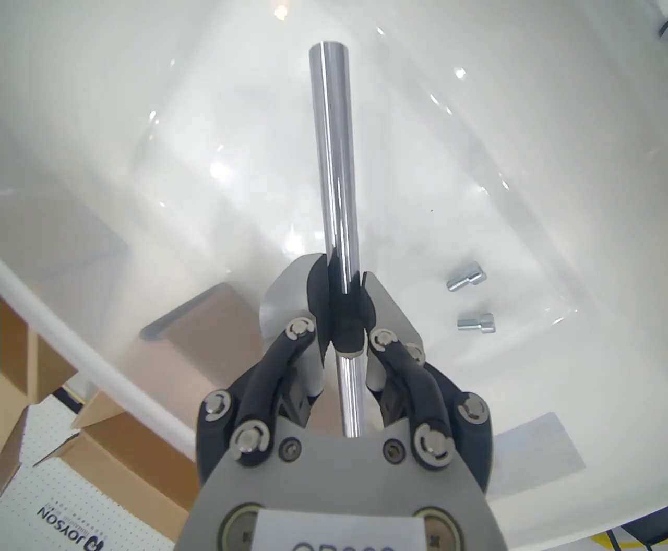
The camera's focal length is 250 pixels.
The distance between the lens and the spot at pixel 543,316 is 15.5 cm.
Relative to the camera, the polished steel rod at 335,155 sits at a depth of 10.9 cm.
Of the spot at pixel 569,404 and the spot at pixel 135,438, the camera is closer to the spot at pixel 569,404.
